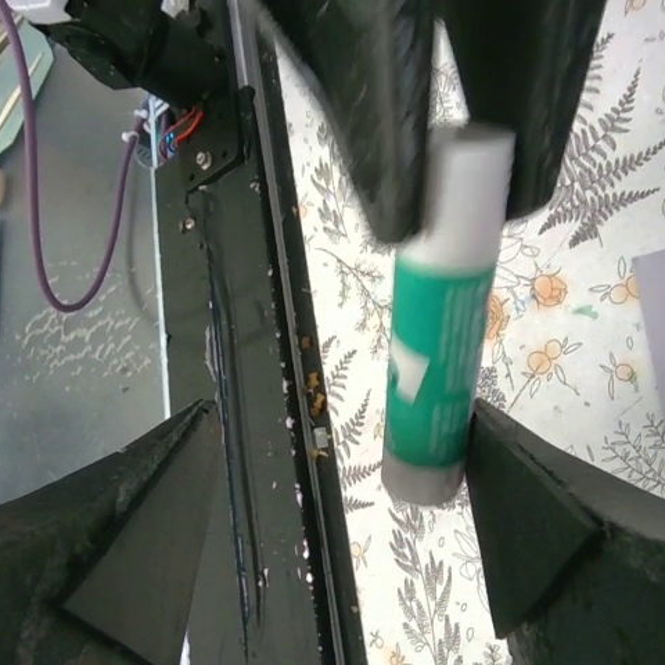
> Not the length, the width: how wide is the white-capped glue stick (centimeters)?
approximately 1.7 cm
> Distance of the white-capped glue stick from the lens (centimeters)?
approximately 10.3 cm
